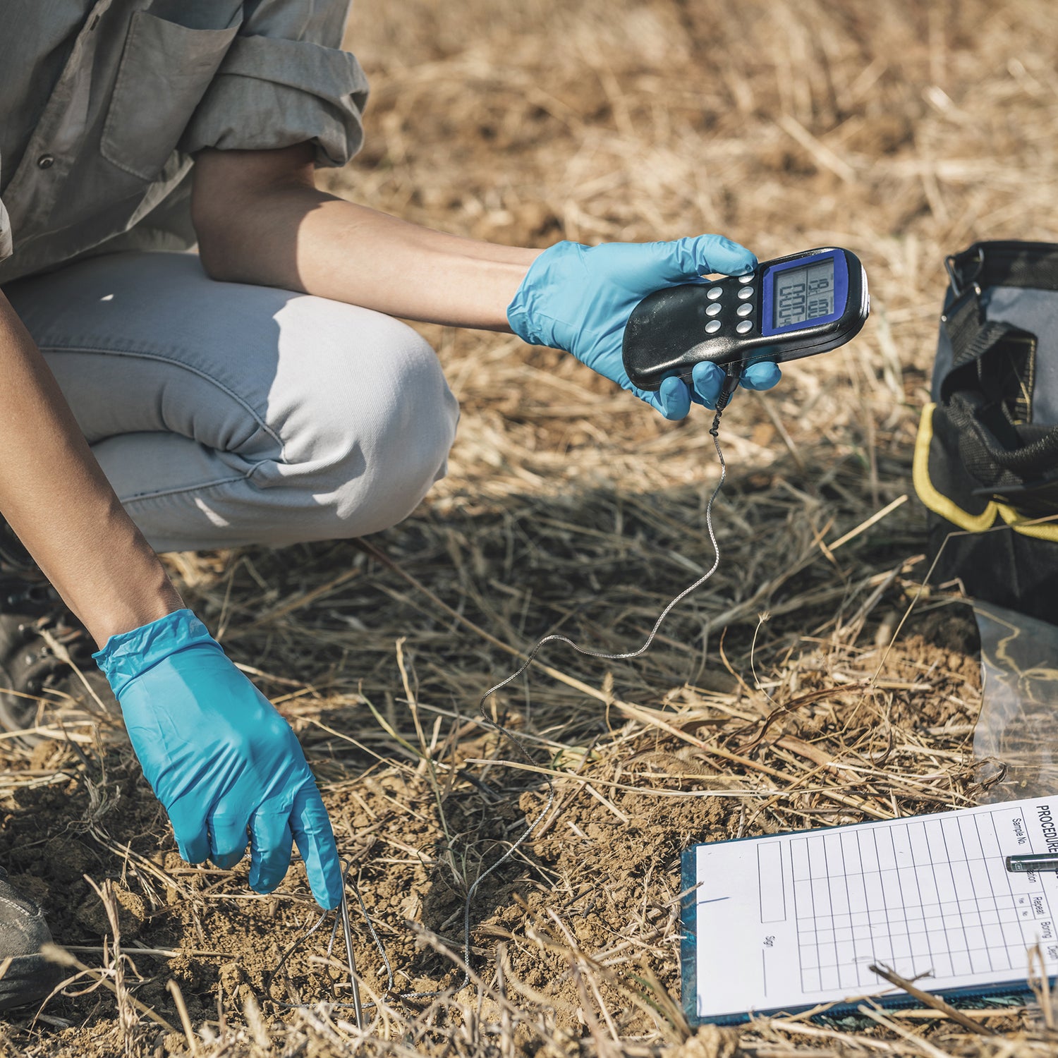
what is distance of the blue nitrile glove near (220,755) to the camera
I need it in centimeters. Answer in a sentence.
The camera sees the blue nitrile glove near (220,755) at a depth of 88 cm.
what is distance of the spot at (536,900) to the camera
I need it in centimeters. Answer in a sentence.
The camera sees the spot at (536,900) at a depth of 95 cm.
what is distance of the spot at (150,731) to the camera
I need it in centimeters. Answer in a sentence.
The camera sees the spot at (150,731) at a depth of 89 cm.
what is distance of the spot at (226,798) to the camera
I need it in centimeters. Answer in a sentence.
The camera sees the spot at (226,798) at a depth of 89 cm.
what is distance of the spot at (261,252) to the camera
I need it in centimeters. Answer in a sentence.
The camera sees the spot at (261,252) at a depth of 110 cm.
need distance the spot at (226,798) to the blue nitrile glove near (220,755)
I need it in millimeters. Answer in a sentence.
The segment joining the spot at (226,798) and the blue nitrile glove near (220,755) has a length of 25 mm.
